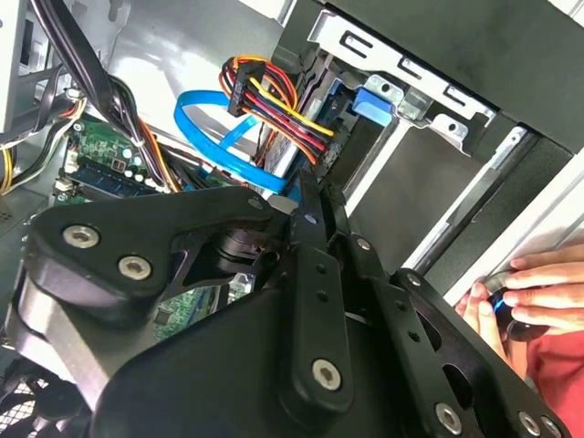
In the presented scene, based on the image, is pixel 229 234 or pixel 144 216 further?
pixel 229 234

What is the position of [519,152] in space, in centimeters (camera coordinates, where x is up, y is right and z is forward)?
(2.7, 9.8, 15.3)

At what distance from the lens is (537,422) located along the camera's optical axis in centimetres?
7.8

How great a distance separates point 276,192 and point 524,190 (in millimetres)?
110

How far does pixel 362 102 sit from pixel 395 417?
118mm

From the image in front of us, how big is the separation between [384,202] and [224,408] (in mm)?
242

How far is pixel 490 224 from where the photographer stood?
16.6 cm

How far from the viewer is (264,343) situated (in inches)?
2.82

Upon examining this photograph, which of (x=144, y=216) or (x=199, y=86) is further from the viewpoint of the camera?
(x=199, y=86)

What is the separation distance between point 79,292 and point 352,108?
0.414 feet

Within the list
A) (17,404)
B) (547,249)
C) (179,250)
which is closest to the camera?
(179,250)

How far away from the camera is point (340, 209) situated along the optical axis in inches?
5.58

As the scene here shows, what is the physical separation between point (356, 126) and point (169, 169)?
0.500 ft

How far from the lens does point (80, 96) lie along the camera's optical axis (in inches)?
10.15

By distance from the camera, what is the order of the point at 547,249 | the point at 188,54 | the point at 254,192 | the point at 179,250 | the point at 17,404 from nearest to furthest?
the point at 179,250, the point at 254,192, the point at 188,54, the point at 17,404, the point at 547,249

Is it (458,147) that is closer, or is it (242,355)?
(242,355)

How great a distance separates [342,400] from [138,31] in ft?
1.003

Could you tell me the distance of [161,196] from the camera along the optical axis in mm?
91

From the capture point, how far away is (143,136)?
245mm

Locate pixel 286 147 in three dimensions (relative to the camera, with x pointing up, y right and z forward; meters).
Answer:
(0.036, -0.002, 0.184)

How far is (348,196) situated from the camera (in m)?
0.180

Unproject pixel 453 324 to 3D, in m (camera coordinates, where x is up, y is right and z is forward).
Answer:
(-0.030, 0.047, 0.102)

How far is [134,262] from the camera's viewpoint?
0.070 meters
